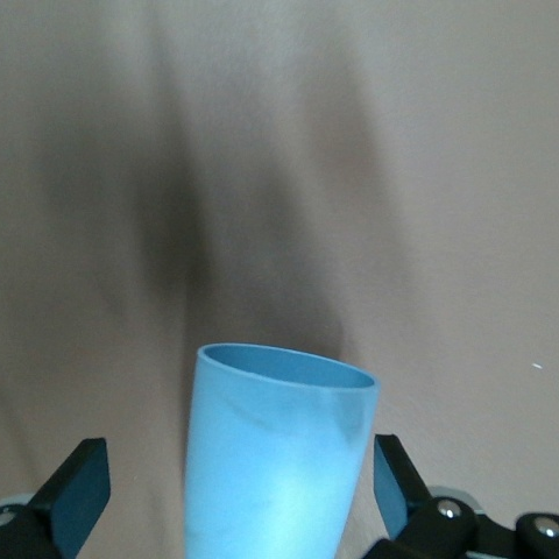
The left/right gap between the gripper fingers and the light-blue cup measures 0.5 in to the right.
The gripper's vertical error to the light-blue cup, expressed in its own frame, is 0.5 in up.
